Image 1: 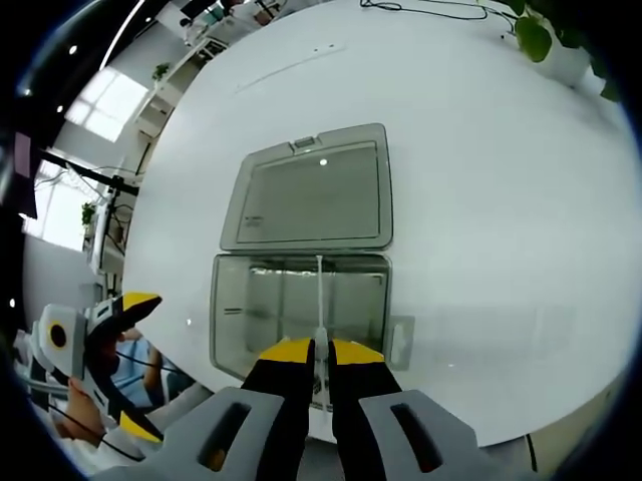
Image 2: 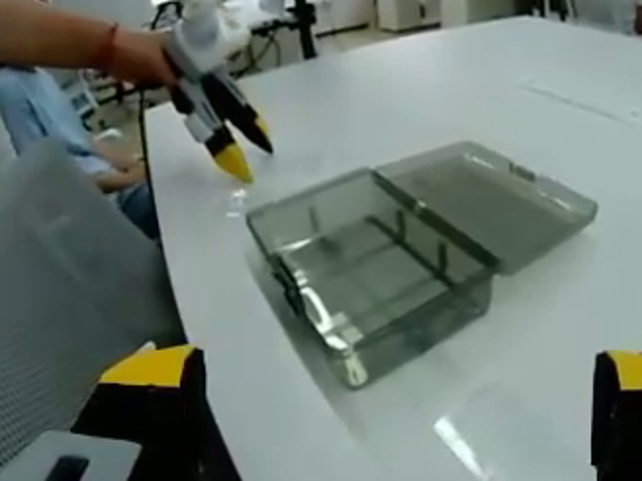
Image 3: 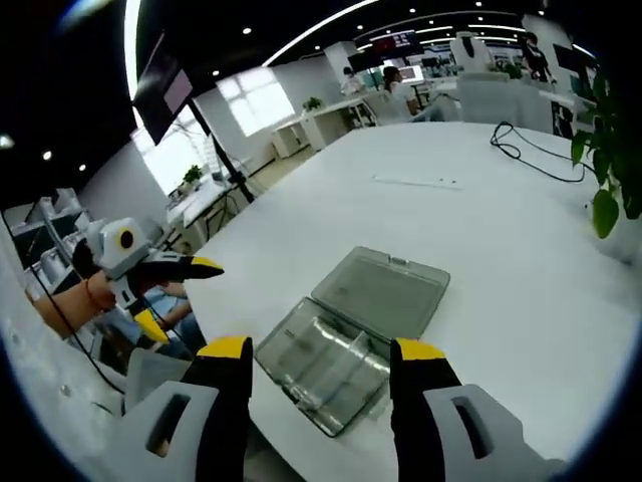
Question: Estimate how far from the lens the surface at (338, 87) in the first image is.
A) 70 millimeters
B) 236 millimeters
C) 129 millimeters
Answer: B

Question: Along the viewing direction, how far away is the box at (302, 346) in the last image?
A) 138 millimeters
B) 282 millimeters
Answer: B

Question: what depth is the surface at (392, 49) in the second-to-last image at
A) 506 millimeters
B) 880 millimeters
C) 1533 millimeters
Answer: B

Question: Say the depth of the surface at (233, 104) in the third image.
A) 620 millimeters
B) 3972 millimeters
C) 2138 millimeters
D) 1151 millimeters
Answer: B

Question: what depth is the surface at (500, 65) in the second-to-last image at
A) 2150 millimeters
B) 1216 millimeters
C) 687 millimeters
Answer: C

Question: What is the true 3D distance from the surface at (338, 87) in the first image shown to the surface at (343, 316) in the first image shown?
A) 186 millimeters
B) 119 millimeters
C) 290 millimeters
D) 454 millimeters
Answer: C

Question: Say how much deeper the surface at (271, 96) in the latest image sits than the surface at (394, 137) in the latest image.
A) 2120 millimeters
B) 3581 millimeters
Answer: B

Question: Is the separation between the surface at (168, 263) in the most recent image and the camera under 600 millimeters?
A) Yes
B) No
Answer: A

